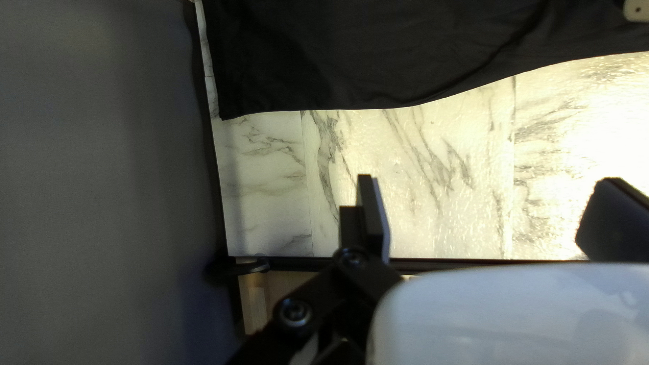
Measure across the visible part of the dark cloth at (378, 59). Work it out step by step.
Actual span ≈ 51.3 cm
Endpoints: (212, 59), (573, 59)
Span in the image = 573 - 212 = 361 px
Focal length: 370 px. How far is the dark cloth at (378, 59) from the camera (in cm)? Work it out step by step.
Distance from the camera = focal length * actual span / span in the image = 370 * 51.3 / 361 = 52.6 cm
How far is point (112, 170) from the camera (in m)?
0.451
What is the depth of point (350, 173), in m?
0.572
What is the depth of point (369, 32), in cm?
52.3
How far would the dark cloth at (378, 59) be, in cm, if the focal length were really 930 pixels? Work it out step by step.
Distance from the camera = focal length * actual span / span in the image = 930 * 51.3 / 361 = 132.2 cm
